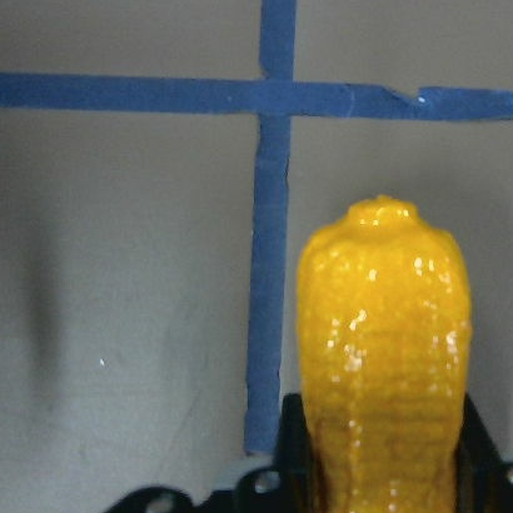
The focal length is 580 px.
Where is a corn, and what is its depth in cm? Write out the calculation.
Location: (384, 330)
Edges: (299, 357), (468, 357)
Span in the image = 468 - 299 = 169 px
True span ~ 4.0 cm
Depth = focal length * true span / span in the image = 580 * 4.0 / 169 = 13.7 cm
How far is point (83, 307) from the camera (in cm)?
16.9
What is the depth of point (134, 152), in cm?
16.7
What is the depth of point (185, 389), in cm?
17.0
